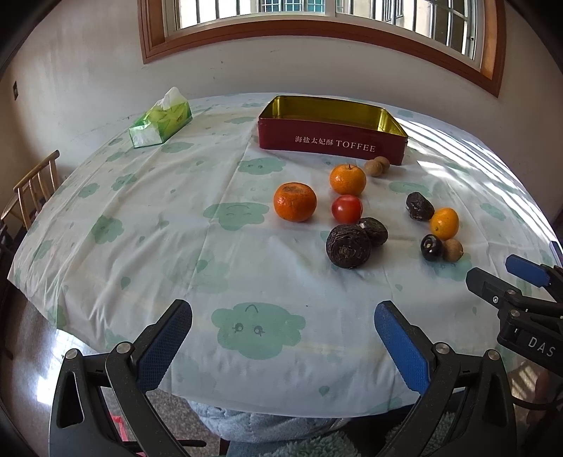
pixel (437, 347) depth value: 6.0 cm.
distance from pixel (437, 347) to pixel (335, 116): 46.7 cm.
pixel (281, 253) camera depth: 19.3 cm.
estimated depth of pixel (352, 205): 19.9 cm.
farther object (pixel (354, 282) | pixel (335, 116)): Pixel (335, 116).
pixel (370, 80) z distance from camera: 58.8 cm.
